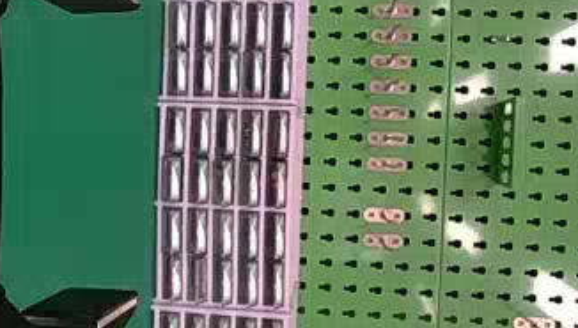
1. Estimate the camera's range to the point at (284, 215). Answer in centimeters. A rough figure will do. Answer in JSON.
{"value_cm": 61}
2. For the point at (564, 85) and the point at (139, 36), which is farther from the camera? Answer in JSON.
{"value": "point at (564, 85)"}
3. Along the viewing direction, how far away is the point at (554, 311), in centimeters? A rough figure will do. Answer in JSON.
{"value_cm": 70}
4. Tell me the distance between the camera and the point at (339, 139). Answer in centimeters. A rough figure will do. Answer in JSON.
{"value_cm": 75}
5. From this vantage point, how far off is the point at (148, 50), in centimeters? A rough figure will do. Answer in JSON.
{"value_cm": 59}
6. I want to know how far the point at (96, 137) is from the camera. Answer in centimeters. A rough figure will do. Answer in JSON.
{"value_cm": 49}
7. I want to know how far the point at (564, 85) is from the point at (554, 311). Answer in centimeters. A rough figure will do. Answer in JSON.
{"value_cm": 43}
